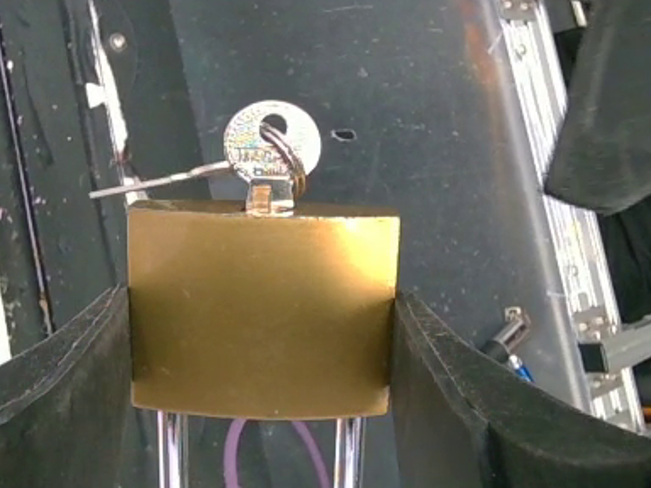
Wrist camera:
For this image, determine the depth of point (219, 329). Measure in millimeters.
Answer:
About 132 mm.
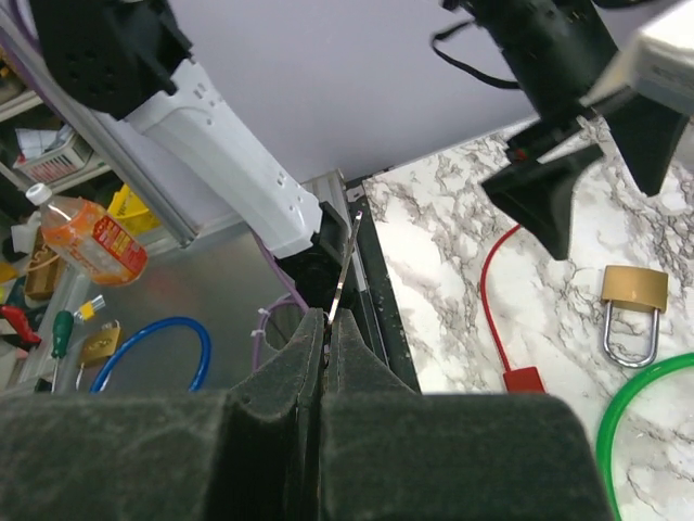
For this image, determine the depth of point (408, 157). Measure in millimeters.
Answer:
About 761 mm.
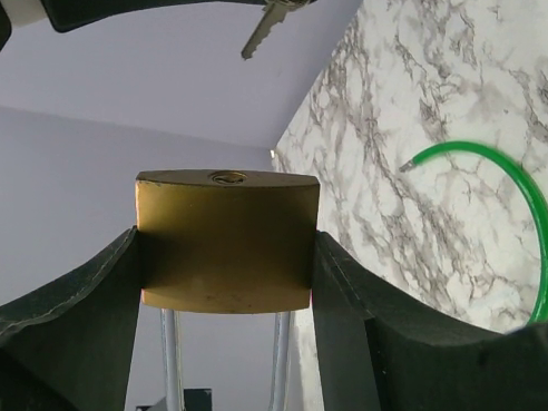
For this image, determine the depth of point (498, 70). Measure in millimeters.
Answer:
About 513 mm.
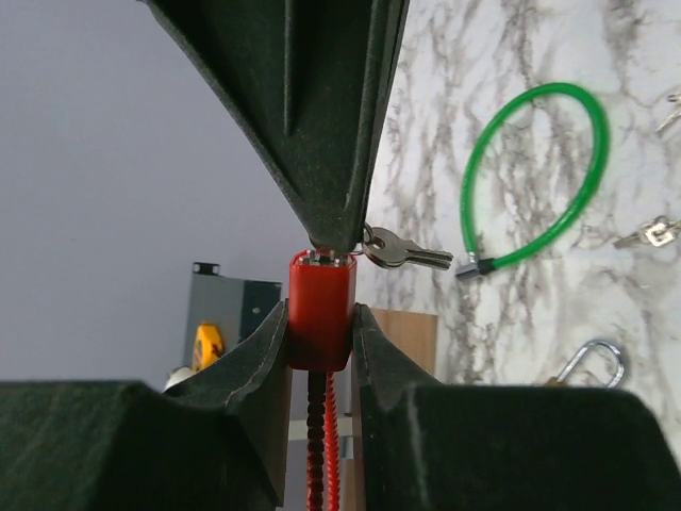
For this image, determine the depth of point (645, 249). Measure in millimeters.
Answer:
About 382 mm.
